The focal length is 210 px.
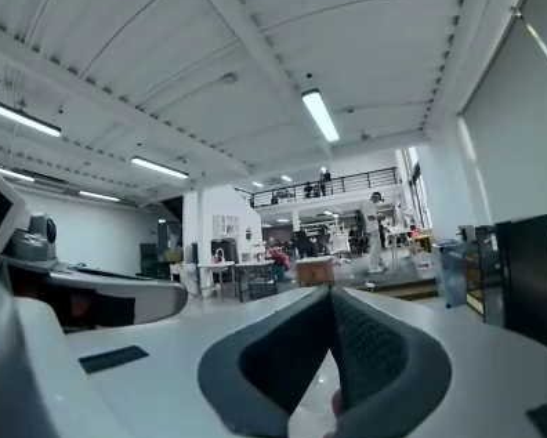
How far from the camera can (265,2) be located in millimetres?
1072

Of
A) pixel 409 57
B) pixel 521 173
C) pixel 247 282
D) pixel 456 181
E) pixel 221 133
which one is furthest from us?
pixel 247 282

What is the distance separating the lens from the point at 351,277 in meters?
3.84

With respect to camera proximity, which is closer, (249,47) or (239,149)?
(249,47)

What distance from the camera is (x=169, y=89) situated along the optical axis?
2014 mm

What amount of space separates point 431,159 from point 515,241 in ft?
10.16

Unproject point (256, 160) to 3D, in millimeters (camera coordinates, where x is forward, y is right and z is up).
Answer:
(4177, -375, 1154)

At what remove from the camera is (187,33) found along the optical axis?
4.420 feet

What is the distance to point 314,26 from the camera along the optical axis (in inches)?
49.68

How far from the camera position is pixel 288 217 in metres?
5.83

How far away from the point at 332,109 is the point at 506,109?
207.1 cm

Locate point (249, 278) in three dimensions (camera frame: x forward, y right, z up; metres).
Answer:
(4.661, -0.546, -1.288)

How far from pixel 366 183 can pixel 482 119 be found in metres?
3.96

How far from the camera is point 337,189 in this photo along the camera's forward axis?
5630mm

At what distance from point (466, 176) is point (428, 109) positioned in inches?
49.47

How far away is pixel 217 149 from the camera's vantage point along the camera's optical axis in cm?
358.2

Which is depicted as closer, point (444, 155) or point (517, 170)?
point (517, 170)

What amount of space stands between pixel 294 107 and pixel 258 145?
138.8cm

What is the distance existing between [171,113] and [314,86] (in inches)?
72.19

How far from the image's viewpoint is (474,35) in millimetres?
793

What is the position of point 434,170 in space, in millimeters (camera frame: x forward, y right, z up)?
(3010, 2939, 841)

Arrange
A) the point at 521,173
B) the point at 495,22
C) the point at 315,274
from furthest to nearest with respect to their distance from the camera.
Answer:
the point at 315,274
the point at 521,173
the point at 495,22

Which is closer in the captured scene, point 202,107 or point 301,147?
point 202,107
